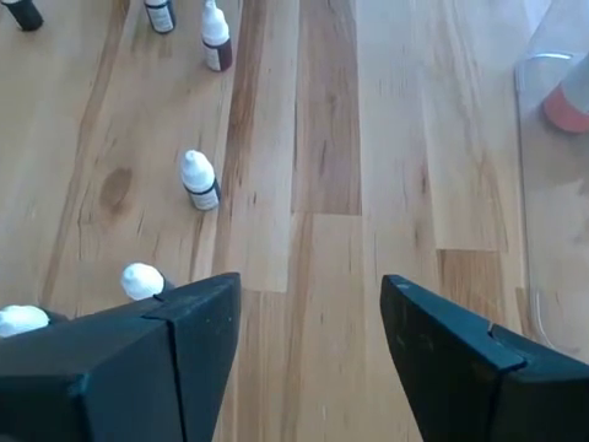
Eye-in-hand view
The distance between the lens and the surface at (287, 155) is 259 mm.
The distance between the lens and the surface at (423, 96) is 282 mm.
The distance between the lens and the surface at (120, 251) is 228 mm.
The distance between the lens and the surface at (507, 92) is 287 mm.
